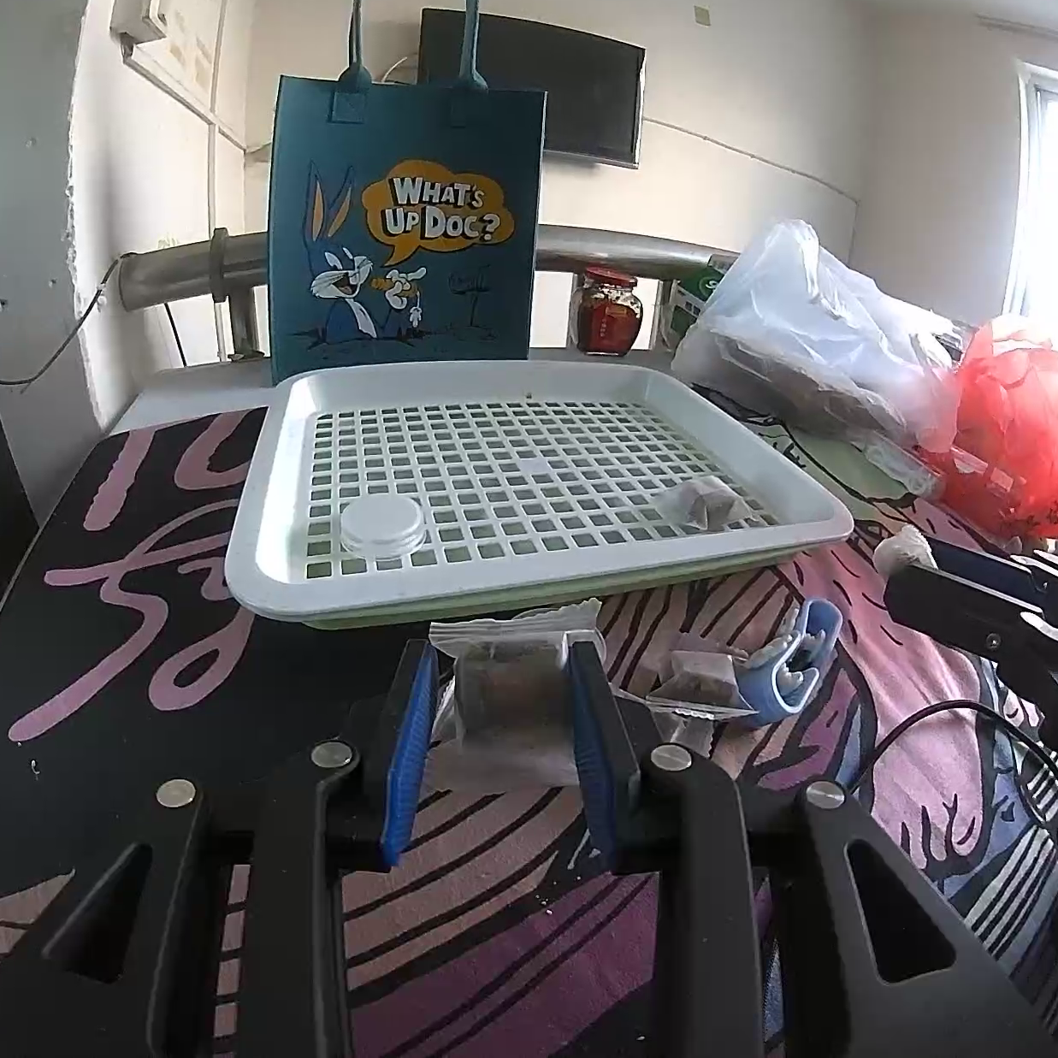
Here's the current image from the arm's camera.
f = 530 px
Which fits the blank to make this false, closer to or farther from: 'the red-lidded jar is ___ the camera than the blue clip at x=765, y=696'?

closer to

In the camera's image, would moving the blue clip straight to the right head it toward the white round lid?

no

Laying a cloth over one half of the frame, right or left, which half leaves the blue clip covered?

right

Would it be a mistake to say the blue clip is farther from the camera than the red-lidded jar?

yes

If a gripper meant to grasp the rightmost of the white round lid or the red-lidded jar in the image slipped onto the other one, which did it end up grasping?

the white round lid

